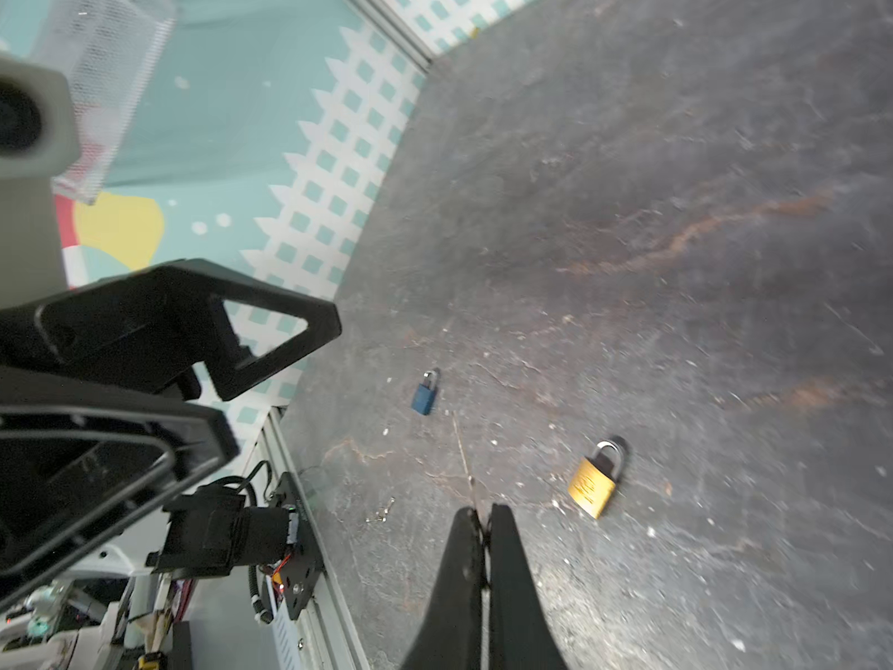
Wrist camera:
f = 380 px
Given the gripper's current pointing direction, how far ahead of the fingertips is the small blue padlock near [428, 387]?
26.4 cm from the fingertips.
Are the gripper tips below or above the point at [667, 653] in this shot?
In the shot, the gripper tips are above the point at [667, 653].
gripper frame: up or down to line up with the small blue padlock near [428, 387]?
You'd move down.
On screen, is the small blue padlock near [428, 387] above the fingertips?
Yes.
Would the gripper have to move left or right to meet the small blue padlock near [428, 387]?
Left, no doubt.
